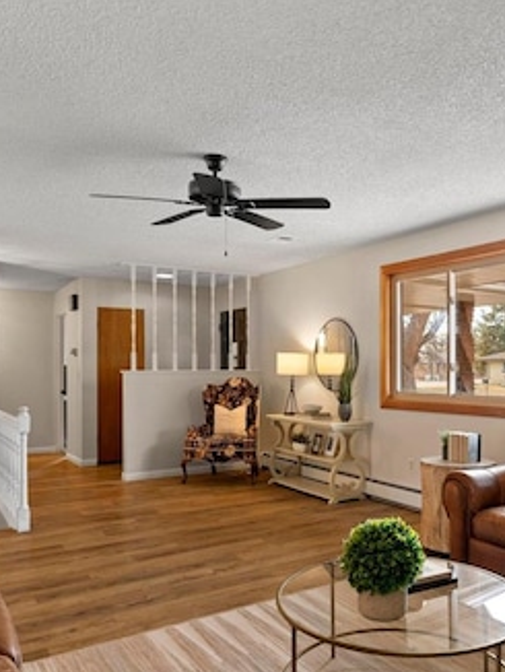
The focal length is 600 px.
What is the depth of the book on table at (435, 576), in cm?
222.4
